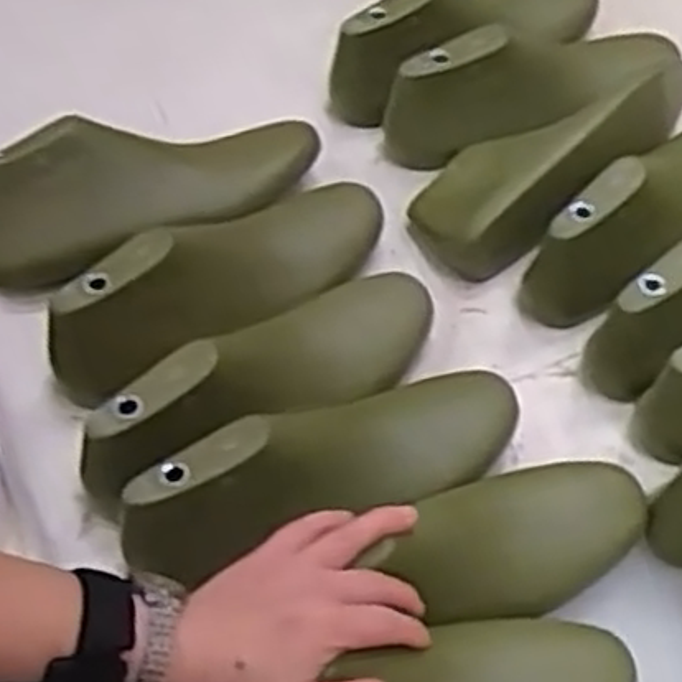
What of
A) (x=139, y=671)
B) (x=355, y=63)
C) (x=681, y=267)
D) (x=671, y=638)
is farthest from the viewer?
(x=355, y=63)

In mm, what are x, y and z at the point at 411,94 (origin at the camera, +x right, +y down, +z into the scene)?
(52, -183, 839)

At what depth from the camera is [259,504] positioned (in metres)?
0.643

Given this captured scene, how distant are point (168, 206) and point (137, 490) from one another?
0.242m

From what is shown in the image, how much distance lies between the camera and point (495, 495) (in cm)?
66.2

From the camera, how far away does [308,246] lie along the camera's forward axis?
80.0 centimetres

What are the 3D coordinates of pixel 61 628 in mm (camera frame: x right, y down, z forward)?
(-123, 127, 499)

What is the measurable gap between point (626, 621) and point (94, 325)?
368mm

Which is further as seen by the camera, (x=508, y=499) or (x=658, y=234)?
(x=658, y=234)

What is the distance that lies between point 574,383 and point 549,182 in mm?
145

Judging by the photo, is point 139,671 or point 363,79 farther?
point 363,79

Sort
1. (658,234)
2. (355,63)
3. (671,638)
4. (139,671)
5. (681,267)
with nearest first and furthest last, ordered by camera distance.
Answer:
(139,671) → (671,638) → (681,267) → (658,234) → (355,63)

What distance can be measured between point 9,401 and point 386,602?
31.7 centimetres

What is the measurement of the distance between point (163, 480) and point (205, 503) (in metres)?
0.027

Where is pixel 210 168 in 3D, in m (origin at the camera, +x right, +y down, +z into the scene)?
(-0.093, -0.123, 0.814)

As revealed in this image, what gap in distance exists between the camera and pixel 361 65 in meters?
0.886

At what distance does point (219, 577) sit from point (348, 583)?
65 mm

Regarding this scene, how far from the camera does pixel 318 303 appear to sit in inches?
29.63

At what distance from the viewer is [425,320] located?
0.769 m

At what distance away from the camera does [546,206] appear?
798mm

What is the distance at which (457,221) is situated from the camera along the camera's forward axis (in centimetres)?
79.3

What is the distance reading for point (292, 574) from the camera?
55.8 centimetres
